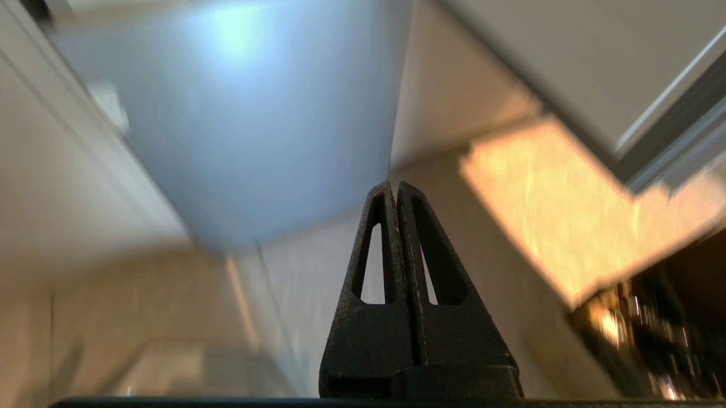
the bottom panel at (256, 125) z distance from camera (cm)	83
which farther the surface at (287, 177) or the surface at (526, 244)	surface at (526, 244)
distance from camera to the surface at (541, 221) (cm)	135
the surface at (287, 177) to the bottom panel at (256, 125) dist (cm)	22
